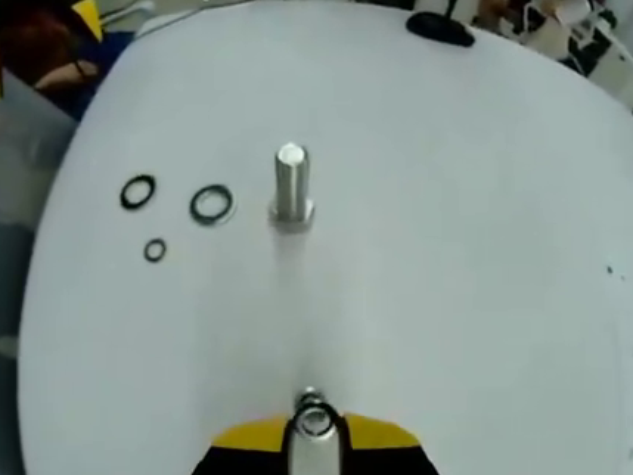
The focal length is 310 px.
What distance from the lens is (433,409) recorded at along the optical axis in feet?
0.560

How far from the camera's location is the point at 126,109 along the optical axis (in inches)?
10.86

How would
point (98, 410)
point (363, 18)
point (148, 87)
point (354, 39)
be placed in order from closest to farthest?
point (98, 410) → point (148, 87) → point (354, 39) → point (363, 18)

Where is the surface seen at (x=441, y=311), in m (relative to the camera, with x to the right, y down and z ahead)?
(0.087, 0.049, 0.201)

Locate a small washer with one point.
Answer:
[315,419]

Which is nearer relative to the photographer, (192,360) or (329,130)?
(192,360)

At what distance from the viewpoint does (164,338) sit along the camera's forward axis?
0.180 m

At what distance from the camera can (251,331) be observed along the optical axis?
0.612ft

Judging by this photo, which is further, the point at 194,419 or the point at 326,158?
the point at 326,158

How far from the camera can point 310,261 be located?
21.0 centimetres

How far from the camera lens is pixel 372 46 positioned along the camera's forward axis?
0.347m

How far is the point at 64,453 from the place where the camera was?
0.130 metres

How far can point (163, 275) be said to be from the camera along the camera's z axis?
0.199 meters

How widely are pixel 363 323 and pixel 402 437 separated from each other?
11.6 centimetres

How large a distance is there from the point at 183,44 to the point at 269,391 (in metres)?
0.420

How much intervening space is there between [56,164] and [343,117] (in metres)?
0.311

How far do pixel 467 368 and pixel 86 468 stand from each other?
0.283 metres

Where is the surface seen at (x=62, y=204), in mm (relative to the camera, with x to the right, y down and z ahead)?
(-234, -41, 221)
